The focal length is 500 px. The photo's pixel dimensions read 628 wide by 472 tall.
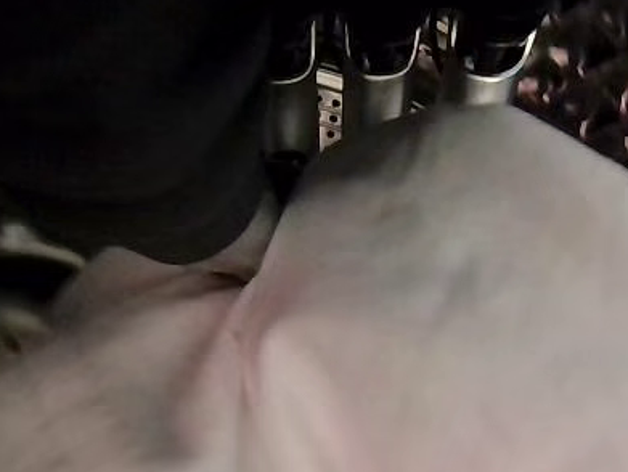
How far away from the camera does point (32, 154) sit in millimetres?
64

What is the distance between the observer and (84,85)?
5.7cm

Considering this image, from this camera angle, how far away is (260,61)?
0.242ft

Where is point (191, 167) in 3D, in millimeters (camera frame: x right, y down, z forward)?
(-17, -10, 74)

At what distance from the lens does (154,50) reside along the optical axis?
58mm

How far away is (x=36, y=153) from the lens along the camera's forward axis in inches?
2.49

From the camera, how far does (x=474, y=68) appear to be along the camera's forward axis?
99 millimetres

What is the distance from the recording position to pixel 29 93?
0.184 feet

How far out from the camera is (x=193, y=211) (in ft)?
0.267

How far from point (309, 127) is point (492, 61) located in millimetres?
35

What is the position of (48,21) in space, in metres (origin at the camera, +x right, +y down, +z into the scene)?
(-0.025, -0.020, 0.051)

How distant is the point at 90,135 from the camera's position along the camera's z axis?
0.204 ft

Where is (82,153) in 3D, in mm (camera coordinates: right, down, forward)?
(-29, -10, 64)
